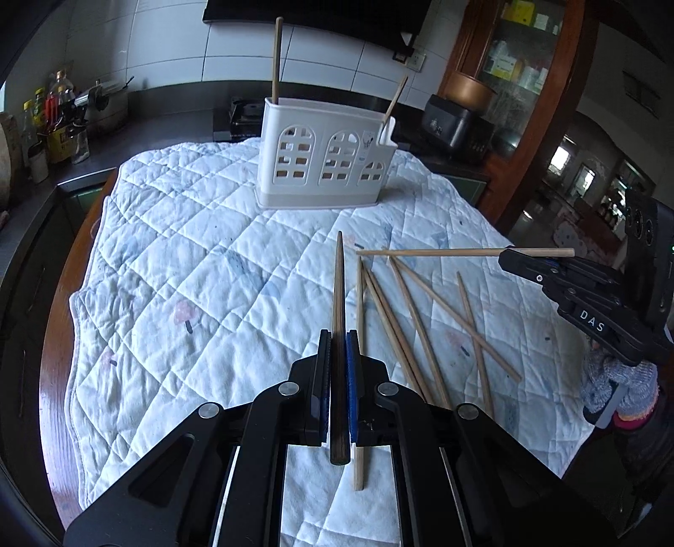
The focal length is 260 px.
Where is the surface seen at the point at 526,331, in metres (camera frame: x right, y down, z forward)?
(0.267, 0.085, 0.294)

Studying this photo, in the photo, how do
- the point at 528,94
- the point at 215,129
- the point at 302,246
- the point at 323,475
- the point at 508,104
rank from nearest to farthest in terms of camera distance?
the point at 323,475 → the point at 302,246 → the point at 215,129 → the point at 528,94 → the point at 508,104

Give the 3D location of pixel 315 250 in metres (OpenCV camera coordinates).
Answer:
(-0.029, -0.025, 0.301)

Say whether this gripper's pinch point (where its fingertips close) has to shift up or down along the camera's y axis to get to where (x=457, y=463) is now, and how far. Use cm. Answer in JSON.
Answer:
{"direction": "down", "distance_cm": 1.7}

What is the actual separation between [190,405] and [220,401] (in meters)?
0.025

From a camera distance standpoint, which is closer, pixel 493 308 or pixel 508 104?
pixel 493 308

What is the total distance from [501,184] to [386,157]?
95.5 centimetres

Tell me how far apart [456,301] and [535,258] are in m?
0.139

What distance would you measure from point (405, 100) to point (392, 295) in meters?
1.275

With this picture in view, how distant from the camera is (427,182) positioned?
562 millimetres

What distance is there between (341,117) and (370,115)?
9.8cm

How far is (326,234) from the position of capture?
0.330 meters

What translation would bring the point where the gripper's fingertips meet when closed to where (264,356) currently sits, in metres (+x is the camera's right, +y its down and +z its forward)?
(-0.061, 0.034, 0.068)

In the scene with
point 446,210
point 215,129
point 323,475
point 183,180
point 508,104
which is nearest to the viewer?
point 323,475

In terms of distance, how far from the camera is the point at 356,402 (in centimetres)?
7.2

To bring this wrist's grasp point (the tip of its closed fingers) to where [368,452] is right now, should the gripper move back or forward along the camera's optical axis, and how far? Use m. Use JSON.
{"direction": "forward", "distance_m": 0.030}

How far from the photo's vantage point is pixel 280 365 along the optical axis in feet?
0.643

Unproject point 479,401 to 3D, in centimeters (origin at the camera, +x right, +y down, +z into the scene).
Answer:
(13.8, 12.8, 20.8)

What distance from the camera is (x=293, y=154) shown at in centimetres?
29.2

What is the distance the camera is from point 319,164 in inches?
12.39

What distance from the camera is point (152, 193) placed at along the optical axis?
0.307 m

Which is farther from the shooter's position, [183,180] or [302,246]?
[183,180]

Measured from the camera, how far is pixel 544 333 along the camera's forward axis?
11.72 inches

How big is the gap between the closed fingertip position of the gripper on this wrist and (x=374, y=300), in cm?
14.1

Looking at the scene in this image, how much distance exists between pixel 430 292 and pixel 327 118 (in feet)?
0.788

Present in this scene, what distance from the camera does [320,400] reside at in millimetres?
73

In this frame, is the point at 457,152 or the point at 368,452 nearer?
the point at 368,452
